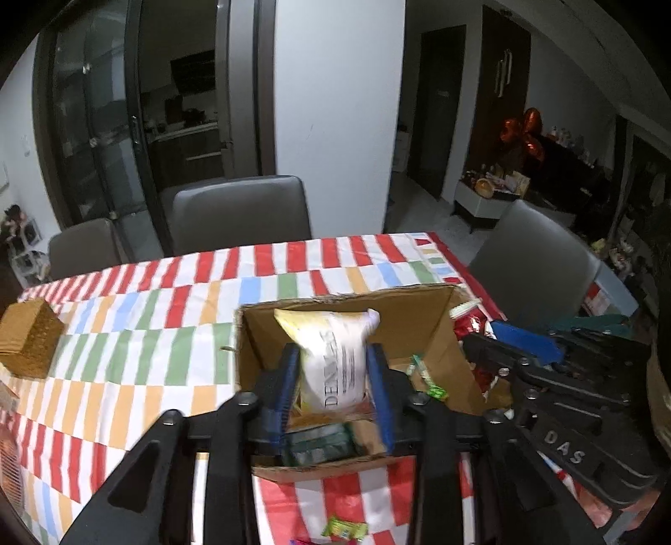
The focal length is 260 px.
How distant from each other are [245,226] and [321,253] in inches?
9.29

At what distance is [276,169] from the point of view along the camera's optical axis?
1.16m

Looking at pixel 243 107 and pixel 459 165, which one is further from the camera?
pixel 459 165

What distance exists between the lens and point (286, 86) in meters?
0.88

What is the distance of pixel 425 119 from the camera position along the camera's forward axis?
8.439ft

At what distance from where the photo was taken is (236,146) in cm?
122.4

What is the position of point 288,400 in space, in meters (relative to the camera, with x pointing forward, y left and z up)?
(0.085, 0.016, -0.041)

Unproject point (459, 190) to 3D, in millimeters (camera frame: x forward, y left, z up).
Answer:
(2138, -1220, 909)

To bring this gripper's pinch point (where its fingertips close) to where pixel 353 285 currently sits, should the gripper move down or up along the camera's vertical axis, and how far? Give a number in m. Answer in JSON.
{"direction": "up", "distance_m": 0.034}

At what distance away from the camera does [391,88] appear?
94.9 cm

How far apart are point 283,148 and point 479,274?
100.7cm

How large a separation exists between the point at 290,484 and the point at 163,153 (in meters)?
3.57

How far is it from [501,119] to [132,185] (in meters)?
3.00

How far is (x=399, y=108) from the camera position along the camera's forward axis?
2.80 m

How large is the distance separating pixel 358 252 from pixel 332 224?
36.43 inches

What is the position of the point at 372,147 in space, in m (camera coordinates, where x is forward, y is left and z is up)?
(1.165, -0.202, 0.697)

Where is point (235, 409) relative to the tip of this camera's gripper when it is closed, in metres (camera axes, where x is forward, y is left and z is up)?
(-0.057, 0.032, -0.006)

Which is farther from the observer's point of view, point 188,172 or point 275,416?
point 188,172

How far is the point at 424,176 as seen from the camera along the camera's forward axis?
113.09 inches

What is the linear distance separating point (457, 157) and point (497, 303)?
2.08 meters

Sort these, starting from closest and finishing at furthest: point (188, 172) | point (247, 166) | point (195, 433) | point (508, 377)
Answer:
point (195, 433), point (508, 377), point (247, 166), point (188, 172)

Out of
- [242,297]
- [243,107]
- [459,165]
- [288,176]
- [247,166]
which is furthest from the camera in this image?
[459,165]

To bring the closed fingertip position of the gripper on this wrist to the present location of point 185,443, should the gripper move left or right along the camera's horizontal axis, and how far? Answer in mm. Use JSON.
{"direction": "left", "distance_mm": 46}

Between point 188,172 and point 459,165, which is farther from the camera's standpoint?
point 188,172

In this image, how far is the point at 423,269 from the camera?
51.9 cm

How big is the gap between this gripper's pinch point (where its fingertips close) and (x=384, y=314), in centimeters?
14.9

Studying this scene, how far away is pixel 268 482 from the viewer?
0.23 metres
